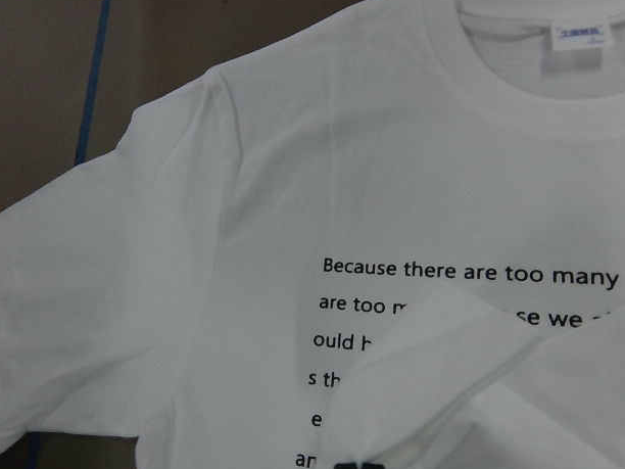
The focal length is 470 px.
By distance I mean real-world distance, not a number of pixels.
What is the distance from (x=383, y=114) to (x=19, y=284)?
30.9cm

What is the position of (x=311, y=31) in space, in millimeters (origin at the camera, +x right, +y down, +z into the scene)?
(0, -143, 334)

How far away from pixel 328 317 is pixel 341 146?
11.0cm

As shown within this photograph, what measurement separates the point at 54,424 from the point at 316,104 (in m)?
0.29

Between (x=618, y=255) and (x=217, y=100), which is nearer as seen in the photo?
(x=618, y=255)

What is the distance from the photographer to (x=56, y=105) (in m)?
0.41

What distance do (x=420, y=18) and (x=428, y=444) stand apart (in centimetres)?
25.4

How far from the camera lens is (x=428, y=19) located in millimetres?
304

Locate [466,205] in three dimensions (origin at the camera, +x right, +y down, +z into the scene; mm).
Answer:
(89, -17, 273)

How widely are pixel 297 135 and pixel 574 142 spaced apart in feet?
0.55

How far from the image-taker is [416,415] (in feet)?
0.62

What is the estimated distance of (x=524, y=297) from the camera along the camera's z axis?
0.826ft

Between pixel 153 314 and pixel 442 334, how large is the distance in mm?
205

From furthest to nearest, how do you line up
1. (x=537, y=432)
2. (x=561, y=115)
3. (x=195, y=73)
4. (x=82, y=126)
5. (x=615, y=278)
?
(x=82, y=126) > (x=195, y=73) > (x=561, y=115) > (x=615, y=278) > (x=537, y=432)

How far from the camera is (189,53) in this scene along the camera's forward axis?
37.0cm

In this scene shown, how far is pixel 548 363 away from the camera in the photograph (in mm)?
241

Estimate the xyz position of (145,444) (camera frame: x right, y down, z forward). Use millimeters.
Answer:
(-108, 136, 306)

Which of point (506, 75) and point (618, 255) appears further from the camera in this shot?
point (506, 75)

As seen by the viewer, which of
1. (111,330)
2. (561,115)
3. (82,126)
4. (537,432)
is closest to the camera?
(537,432)

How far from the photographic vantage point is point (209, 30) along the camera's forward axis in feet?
1.21

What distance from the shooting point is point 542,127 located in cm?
26.9

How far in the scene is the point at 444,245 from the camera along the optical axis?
10.70 inches

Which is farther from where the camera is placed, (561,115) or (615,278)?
(561,115)
